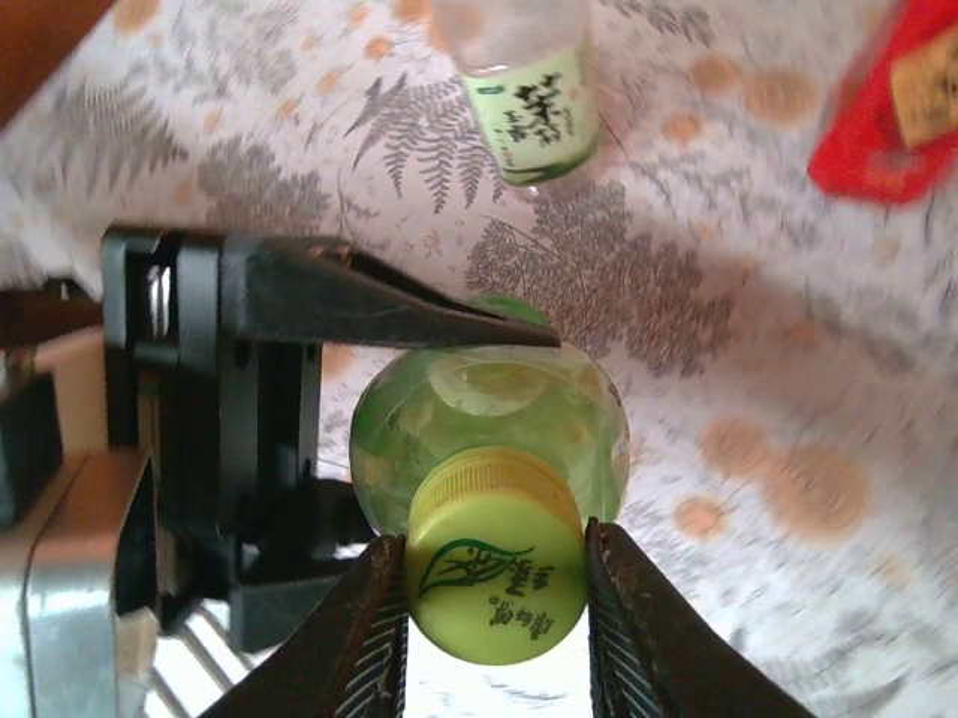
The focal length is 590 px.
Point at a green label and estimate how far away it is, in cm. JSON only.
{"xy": [536, 115], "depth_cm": 26.6}
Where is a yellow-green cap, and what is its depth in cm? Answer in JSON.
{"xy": [494, 542], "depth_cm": 8.5}
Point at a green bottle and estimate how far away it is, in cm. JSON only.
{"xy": [487, 449], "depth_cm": 9.7}
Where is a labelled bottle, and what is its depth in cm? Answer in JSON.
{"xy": [520, 53], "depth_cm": 23.2}
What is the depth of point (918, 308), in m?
0.285
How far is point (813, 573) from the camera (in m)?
0.269
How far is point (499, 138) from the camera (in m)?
0.281
